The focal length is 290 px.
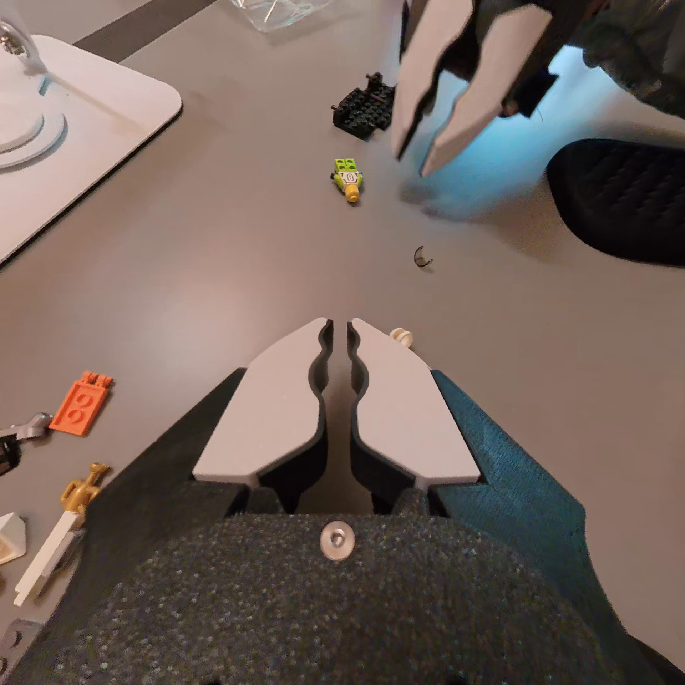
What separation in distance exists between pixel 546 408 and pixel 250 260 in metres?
0.21

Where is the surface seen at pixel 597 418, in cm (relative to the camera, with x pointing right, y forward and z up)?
(15.9, 17.9, -4.7)

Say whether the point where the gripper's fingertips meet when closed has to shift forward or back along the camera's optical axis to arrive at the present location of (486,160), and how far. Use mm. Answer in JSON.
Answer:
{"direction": "forward", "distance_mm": 120}

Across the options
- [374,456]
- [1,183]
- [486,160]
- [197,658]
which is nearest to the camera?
[197,658]

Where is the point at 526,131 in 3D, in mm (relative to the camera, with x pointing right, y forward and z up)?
(185, 289, 212)

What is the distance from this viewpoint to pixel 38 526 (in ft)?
0.42

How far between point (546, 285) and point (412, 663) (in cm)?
24.3

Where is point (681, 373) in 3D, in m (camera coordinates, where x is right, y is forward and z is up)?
(0.233, 0.198, -0.021)

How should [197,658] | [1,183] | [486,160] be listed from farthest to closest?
[486,160], [1,183], [197,658]

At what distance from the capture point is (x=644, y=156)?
0.26 metres

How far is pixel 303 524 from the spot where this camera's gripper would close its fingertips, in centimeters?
10.2

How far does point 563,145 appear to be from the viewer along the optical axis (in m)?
0.29

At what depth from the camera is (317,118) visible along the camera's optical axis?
0.26 m

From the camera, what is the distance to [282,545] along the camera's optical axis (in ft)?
0.16

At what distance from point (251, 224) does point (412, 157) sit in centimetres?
15.7

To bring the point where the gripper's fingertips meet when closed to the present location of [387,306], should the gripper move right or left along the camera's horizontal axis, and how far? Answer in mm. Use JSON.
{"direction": "right", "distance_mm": 32}

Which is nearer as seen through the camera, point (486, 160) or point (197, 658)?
point (197, 658)

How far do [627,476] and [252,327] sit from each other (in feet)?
0.78

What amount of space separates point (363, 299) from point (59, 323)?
0.588ft

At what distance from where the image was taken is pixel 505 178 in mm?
258

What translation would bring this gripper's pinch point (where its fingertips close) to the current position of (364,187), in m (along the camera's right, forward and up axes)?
(0.019, 0.091, 0.118)

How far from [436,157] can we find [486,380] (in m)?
0.15

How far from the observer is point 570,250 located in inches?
9.11

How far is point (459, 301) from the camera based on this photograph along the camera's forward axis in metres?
0.20

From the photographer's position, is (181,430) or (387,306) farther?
(387,306)

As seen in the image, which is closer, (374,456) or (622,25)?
(374,456)

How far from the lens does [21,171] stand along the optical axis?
197 mm
